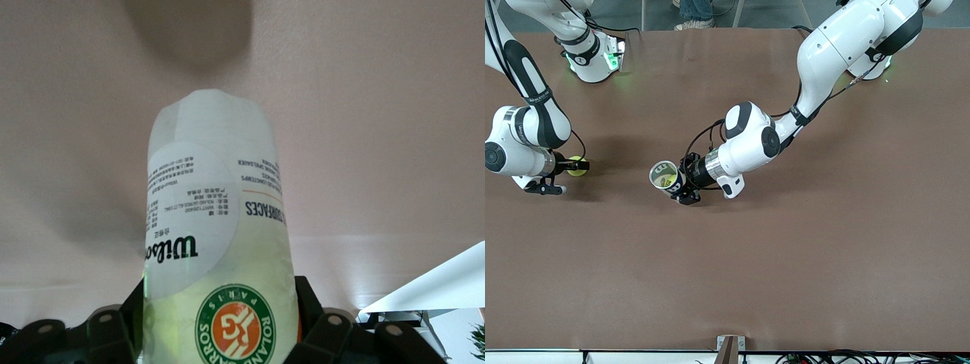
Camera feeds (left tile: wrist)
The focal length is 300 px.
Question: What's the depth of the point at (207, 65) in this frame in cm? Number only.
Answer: 21.0

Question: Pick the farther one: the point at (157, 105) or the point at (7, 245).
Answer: point at (7, 245)

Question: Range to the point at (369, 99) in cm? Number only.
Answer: 23.9

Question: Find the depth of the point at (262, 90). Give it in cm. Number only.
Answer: 23.0

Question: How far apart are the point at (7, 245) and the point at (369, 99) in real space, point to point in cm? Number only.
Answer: 55.6

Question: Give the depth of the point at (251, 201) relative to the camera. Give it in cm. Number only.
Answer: 12.1

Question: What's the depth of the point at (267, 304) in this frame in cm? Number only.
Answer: 10.8

